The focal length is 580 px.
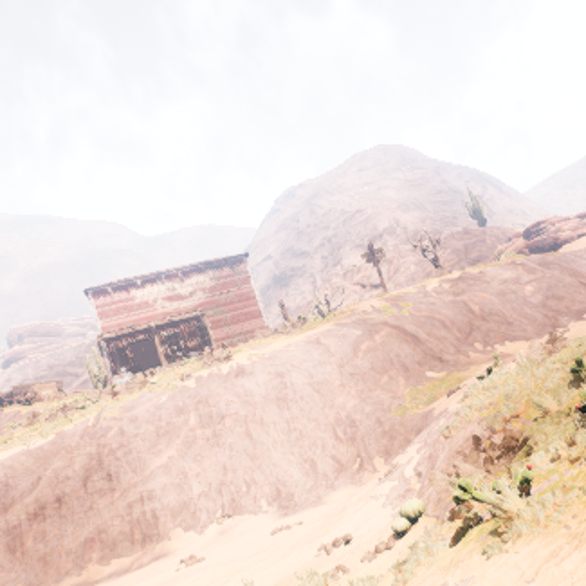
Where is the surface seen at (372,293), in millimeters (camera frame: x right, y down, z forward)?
(7441, 175, 52437)

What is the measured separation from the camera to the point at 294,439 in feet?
60.9

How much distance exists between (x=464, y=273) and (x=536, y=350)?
17163 millimetres

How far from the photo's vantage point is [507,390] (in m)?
8.71

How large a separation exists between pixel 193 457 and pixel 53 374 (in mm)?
53809

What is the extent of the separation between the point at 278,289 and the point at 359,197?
1529 cm

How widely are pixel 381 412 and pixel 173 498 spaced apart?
7.05 metres

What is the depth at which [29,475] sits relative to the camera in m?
19.3

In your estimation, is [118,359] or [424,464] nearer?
[424,464]

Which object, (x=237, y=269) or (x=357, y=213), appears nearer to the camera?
(x=237, y=269)

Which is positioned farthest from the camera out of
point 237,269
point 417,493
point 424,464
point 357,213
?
point 357,213

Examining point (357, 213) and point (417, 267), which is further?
point (357, 213)

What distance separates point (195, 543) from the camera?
51.1 ft

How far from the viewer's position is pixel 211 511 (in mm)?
17056

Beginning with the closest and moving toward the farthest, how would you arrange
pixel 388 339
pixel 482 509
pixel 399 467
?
pixel 482 509, pixel 399 467, pixel 388 339

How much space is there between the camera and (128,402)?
71.4ft

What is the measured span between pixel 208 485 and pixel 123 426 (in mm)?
4169

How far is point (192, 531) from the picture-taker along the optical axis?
16.5 m

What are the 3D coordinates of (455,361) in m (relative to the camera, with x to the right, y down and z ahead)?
(5.83, 2.48, 19.89)

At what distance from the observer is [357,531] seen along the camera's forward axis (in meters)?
9.57

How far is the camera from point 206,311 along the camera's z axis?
38610 mm

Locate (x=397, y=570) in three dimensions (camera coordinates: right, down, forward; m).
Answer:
(1.13, 2.99, 5.84)

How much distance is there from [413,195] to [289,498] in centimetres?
5971
